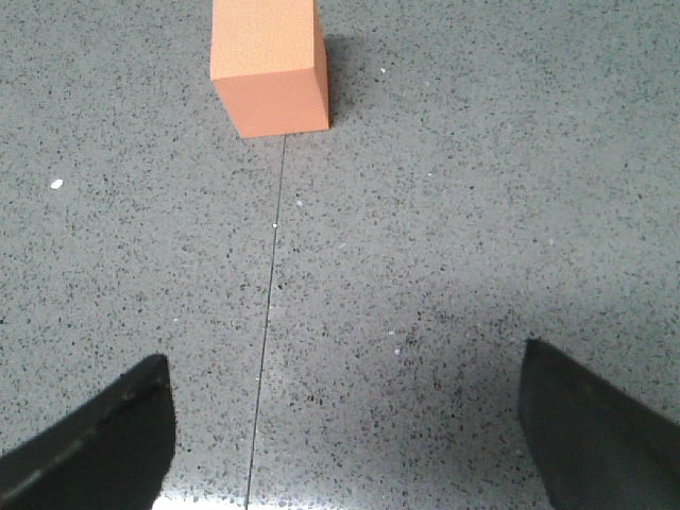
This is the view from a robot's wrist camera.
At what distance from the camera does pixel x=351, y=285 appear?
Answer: about 30.9 cm
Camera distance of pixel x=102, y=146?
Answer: about 36.5 cm
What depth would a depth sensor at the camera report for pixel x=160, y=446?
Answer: about 10.6 cm
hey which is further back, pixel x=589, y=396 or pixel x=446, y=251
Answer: pixel x=446, y=251
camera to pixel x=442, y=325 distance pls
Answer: about 29.5 cm
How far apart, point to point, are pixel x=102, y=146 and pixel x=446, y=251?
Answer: about 24.5 cm
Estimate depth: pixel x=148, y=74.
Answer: about 38.3 cm
